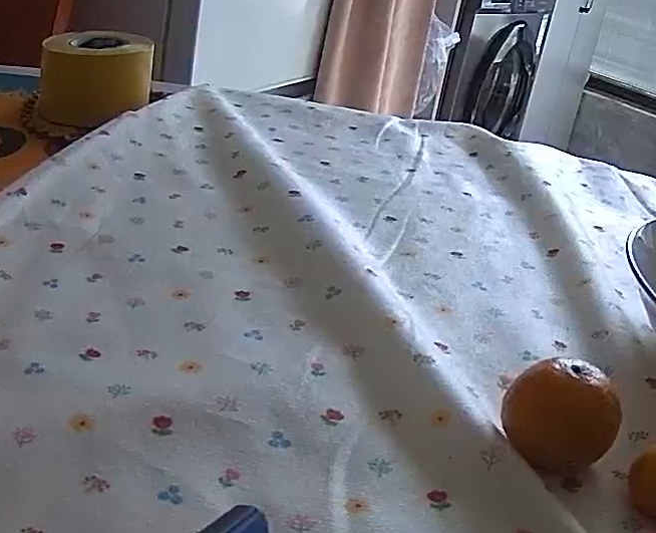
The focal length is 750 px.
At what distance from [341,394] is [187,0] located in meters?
0.839

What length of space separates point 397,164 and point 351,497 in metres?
0.298

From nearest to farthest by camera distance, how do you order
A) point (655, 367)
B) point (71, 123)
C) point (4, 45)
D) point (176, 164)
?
point (655, 367) → point (176, 164) → point (71, 123) → point (4, 45)

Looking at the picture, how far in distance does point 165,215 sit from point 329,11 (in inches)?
37.94

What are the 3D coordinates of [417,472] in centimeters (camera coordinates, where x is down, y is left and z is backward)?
(6.4, -2.7, -22.5)

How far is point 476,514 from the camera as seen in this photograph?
211mm

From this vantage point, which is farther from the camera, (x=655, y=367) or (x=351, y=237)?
(x=351, y=237)

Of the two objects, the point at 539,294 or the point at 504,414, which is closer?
the point at 504,414

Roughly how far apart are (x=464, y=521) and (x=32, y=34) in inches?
36.92

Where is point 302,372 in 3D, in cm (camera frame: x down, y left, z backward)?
(3.7, 0.9, -26.1)

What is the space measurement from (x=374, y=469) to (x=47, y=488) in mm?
100

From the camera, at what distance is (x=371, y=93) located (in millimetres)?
1308

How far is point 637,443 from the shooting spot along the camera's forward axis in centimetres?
25.0

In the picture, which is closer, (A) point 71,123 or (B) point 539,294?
(B) point 539,294

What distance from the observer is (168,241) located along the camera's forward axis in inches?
13.20

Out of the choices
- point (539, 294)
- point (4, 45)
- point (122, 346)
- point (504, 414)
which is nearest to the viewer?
point (504, 414)

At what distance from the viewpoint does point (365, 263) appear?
0.321 meters

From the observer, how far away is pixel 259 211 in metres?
0.369

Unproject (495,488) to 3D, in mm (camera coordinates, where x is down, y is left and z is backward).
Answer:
(69, -51, -220)

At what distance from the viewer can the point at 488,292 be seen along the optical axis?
1.114ft

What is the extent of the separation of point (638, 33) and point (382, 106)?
183.6cm

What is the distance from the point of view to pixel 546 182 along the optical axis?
1.494 feet

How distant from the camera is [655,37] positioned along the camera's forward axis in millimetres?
2649
